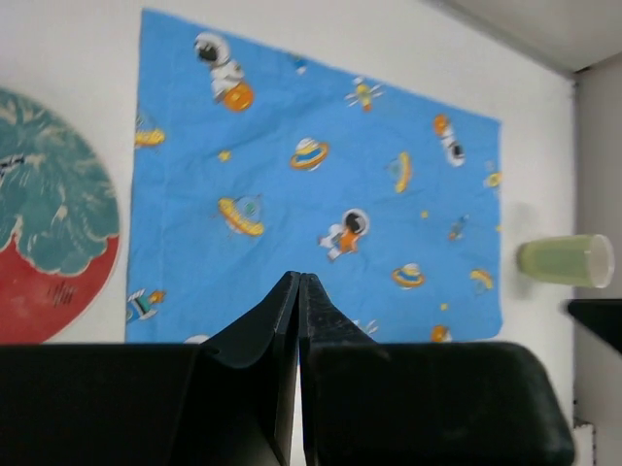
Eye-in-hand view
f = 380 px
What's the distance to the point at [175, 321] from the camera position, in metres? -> About 0.363 m.
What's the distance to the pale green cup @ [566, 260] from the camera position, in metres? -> About 0.578 m.
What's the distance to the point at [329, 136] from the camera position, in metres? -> About 0.460 m.
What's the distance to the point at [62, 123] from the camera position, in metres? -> About 0.306 m.
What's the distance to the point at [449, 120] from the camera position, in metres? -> About 0.572 m.
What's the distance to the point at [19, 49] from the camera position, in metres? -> About 0.310 m.
